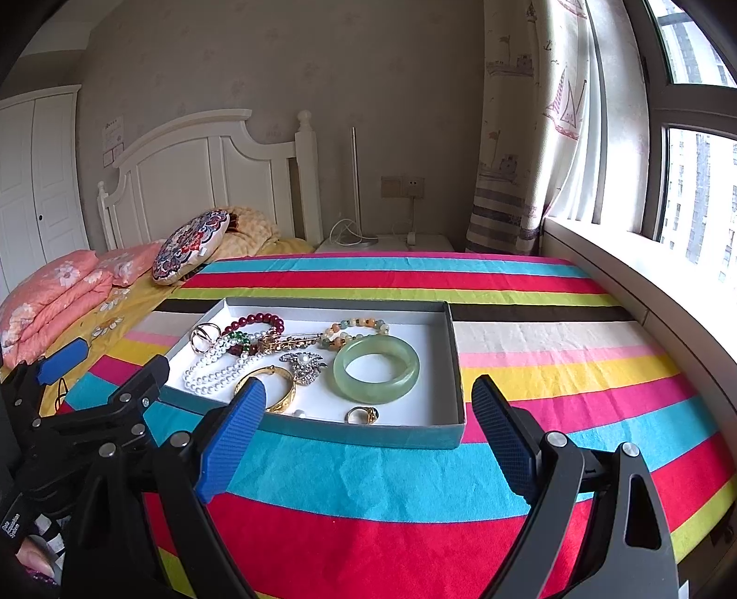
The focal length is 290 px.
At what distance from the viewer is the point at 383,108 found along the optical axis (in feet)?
3.213

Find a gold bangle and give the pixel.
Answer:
(279, 389)

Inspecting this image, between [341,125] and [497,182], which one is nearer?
[497,182]

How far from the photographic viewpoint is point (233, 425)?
0.269 ft

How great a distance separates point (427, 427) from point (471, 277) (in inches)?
12.99

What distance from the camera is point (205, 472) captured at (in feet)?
0.195

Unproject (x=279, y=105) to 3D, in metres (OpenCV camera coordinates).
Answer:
(-0.386, -0.842, 0.994)

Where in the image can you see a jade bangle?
(376, 369)

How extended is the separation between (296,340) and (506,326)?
252 millimetres

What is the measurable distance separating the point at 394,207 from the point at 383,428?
1.104m

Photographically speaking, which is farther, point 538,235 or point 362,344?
point 538,235

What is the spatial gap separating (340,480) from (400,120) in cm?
119.6

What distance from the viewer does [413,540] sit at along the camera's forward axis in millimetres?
129

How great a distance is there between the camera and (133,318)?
27.50 inches

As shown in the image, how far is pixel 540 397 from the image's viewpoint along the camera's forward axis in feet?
0.728

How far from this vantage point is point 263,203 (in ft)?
3.853

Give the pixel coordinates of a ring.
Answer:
[362, 415]

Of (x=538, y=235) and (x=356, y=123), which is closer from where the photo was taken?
(x=538, y=235)

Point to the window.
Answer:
(693, 184)

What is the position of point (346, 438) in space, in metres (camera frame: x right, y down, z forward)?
(-0.016, 0.102, 0.194)

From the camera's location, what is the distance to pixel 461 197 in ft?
3.675
